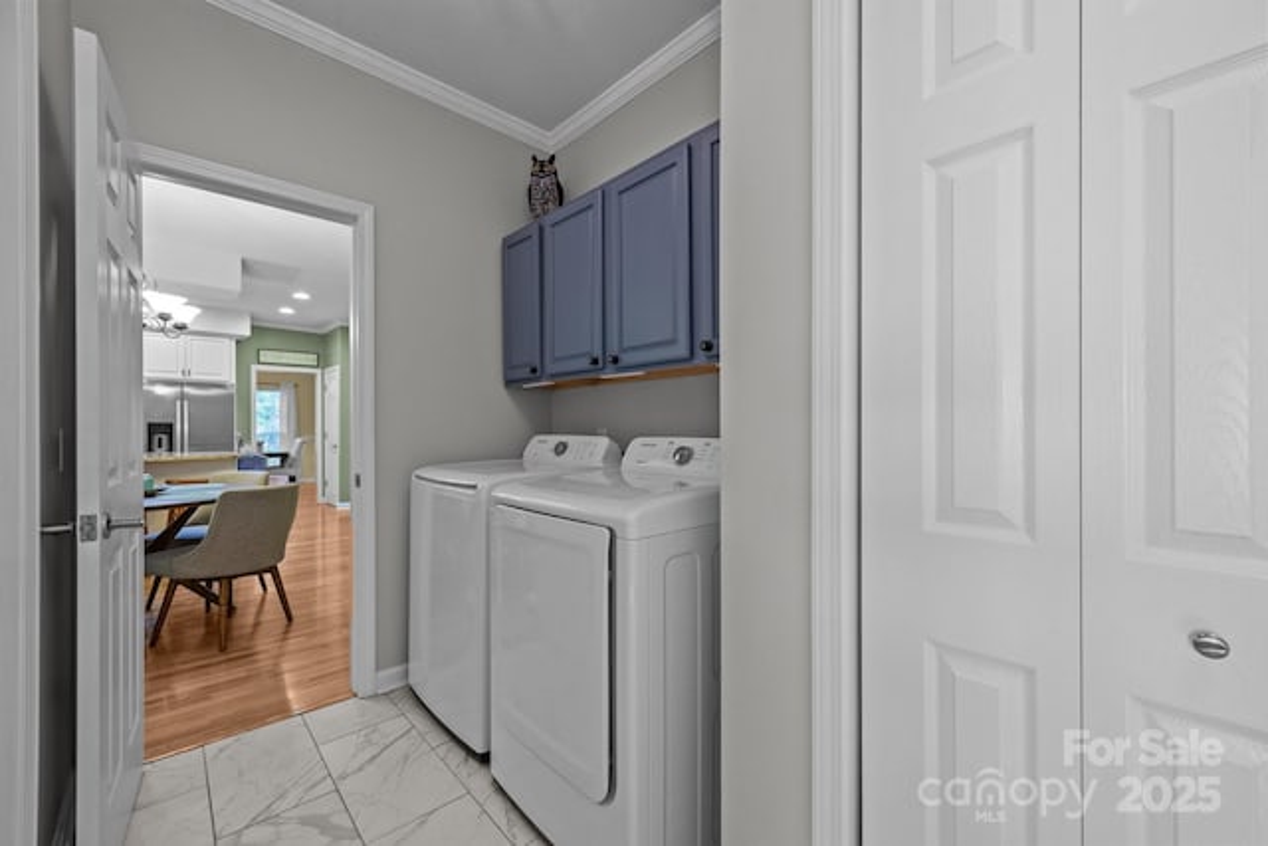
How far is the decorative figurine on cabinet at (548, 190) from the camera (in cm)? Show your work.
Edge pixels: (536, 155), (539, 217)
True size ≈ 31.7 cm
Apparent size = √((539 - 536)² + (217 - 155)²) = 62 px
Focal length ≈ 530 px
Distance from the camera = focal length · true size / apparent size = 530 · 31.7 / 62 = 271.0 cm
